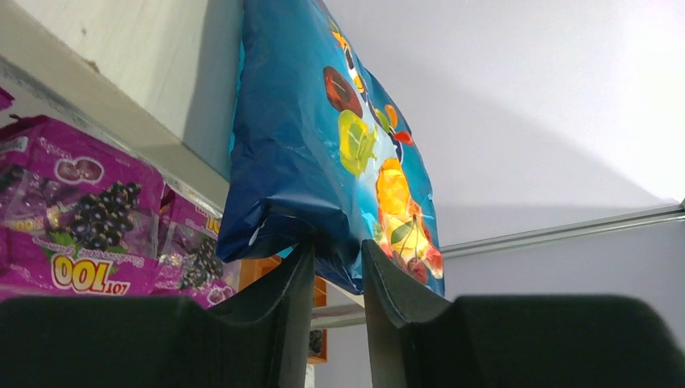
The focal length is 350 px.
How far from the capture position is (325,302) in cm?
94.4

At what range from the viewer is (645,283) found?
0.795m

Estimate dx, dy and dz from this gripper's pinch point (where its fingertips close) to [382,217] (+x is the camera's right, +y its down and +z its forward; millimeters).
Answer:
(23, -8, 36)

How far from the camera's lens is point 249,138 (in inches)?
4.74

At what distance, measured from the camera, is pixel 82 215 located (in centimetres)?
29.9

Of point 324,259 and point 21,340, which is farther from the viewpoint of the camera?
point 324,259

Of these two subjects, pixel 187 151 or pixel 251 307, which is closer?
pixel 251 307

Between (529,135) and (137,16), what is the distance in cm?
60.1

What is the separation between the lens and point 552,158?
2.064ft

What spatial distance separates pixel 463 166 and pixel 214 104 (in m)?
0.584

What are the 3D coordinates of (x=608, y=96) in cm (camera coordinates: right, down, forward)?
(38.3, -14.7, 49.7)

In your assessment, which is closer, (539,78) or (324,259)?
(324,259)

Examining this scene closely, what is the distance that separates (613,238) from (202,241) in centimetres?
95.3

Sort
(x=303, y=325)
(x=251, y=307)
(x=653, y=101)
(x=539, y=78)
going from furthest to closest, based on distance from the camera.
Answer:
(x=653, y=101), (x=539, y=78), (x=303, y=325), (x=251, y=307)

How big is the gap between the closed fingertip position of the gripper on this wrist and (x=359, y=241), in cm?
1.5

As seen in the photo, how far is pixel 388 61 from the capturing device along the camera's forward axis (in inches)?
16.96

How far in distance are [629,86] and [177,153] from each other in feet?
1.976

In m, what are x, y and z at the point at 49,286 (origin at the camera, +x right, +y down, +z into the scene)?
(-0.218, 0.065, 0.253)

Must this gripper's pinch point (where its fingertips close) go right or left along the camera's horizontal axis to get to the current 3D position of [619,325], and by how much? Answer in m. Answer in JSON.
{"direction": "right", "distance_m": 0.028}

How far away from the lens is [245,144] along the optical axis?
12.0cm

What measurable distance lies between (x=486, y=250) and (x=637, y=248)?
342 millimetres

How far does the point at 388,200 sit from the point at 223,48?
112 millimetres

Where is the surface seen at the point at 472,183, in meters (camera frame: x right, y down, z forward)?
(0.257, -0.028, 0.697)

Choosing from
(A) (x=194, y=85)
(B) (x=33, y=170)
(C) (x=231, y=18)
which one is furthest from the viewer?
(B) (x=33, y=170)

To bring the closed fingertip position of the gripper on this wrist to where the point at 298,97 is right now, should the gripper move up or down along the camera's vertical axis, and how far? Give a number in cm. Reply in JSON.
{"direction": "up", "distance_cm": 5.5}

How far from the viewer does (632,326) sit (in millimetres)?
32

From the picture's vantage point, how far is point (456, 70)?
451 mm
